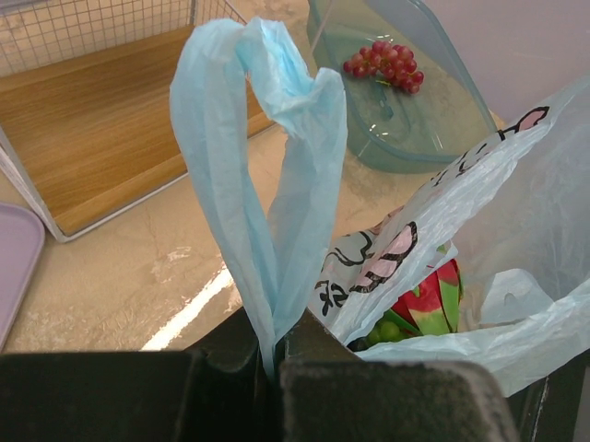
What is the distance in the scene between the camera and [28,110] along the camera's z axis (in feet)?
1.20

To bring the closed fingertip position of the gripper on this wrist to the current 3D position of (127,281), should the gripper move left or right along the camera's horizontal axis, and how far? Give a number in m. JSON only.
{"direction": "left", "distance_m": 0.156}

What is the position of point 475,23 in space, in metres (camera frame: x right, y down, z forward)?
(0.323, -0.371, 0.657)

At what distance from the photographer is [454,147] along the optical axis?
576 millimetres

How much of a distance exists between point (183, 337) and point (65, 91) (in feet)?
0.98

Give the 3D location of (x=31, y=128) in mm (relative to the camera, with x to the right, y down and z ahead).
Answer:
(-273, -97, 360)

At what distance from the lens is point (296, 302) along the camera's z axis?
90 millimetres

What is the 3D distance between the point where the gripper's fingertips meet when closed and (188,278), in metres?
0.24

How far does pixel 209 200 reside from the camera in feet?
0.26

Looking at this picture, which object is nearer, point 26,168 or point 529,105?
point 26,168

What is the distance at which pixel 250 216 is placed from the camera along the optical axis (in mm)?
83

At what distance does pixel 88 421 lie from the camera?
30 millimetres

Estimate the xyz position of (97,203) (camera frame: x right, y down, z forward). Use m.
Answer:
(-0.200, -0.021, 0.350)

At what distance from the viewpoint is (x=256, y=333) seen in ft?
0.29

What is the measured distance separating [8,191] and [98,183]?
7.7cm

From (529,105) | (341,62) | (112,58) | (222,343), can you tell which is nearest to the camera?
(222,343)

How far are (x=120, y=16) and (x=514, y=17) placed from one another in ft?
2.07

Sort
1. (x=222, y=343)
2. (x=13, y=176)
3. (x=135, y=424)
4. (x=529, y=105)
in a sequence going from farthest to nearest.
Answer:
(x=529, y=105) → (x=13, y=176) → (x=222, y=343) → (x=135, y=424)

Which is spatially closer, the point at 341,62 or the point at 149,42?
the point at 149,42

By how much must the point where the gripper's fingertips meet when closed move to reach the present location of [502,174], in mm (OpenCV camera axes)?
(115, -51, 41)

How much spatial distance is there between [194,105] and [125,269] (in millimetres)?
314

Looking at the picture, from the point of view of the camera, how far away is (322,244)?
0.09 m

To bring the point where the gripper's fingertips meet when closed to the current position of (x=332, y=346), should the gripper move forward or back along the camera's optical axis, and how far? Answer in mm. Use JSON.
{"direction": "back", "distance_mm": 65}

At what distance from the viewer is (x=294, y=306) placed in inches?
3.54

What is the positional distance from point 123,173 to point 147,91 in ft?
0.39

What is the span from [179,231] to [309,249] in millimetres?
316

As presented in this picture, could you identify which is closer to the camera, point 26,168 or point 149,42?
point 26,168
